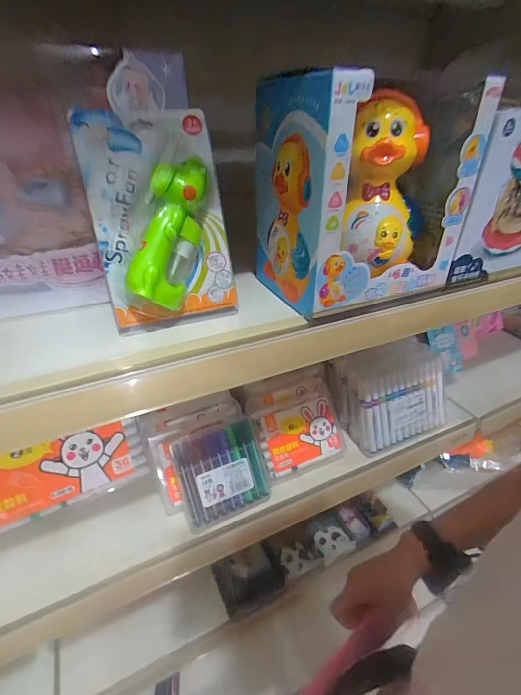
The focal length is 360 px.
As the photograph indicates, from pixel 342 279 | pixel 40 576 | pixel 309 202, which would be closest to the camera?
pixel 309 202

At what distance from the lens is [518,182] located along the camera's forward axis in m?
0.427

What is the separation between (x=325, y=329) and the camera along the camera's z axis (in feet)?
1.329

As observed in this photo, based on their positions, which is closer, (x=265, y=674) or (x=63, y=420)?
(x=63, y=420)

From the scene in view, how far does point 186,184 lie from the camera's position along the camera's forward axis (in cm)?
34.0

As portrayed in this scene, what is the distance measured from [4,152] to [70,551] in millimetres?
558

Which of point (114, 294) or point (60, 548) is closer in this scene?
point (114, 294)

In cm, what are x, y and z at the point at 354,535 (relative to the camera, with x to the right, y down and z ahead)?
(23.6, 47.1, 91.0)

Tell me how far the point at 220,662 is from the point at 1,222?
1.230 metres

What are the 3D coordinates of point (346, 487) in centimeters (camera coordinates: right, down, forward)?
(15.6, 25.4, 65.8)

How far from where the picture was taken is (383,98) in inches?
14.92

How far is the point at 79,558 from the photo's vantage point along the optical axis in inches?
21.59

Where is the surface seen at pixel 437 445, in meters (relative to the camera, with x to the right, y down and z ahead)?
(0.369, 0.203, 0.755)

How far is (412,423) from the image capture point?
0.712 meters

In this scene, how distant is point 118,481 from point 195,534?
16.4 cm

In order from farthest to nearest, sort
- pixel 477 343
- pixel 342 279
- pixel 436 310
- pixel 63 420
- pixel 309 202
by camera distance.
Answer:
pixel 477 343 > pixel 436 310 > pixel 342 279 > pixel 309 202 > pixel 63 420

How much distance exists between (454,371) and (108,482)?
82.7 cm

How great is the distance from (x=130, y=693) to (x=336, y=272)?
90.9 centimetres

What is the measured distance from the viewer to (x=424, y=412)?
0.724 metres

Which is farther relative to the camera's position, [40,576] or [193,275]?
[40,576]

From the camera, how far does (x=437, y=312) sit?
0.476 meters

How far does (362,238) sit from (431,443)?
1.687 feet

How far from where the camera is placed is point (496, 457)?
1.121m
